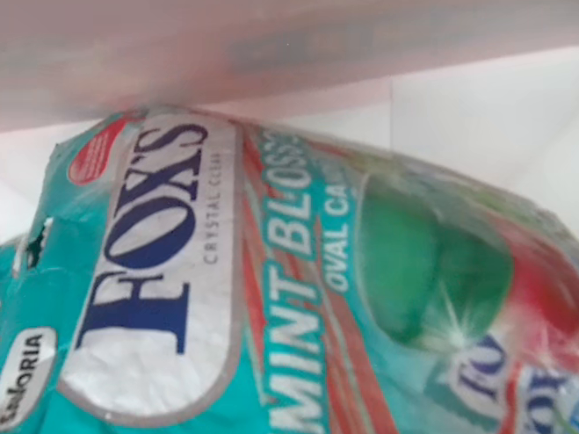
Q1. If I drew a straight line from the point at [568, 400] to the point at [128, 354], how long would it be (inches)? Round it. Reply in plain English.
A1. Measured in 3D, the distance from the point at [568, 400] to the point at [128, 354] is 3 inches.

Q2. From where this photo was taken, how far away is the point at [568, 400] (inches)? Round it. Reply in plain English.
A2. The camera sees the point at [568, 400] at a depth of 5 inches.

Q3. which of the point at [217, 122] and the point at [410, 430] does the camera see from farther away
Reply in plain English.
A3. In this photo, of the point at [217, 122] and the point at [410, 430], the more distant one is the point at [217, 122].

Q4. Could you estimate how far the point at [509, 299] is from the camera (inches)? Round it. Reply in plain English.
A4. Measured from the camera, the point at [509, 299] is 5 inches away.

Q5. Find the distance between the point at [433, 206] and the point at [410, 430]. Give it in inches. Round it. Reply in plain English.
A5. Measured point to point, the point at [433, 206] and the point at [410, 430] are 2 inches apart.

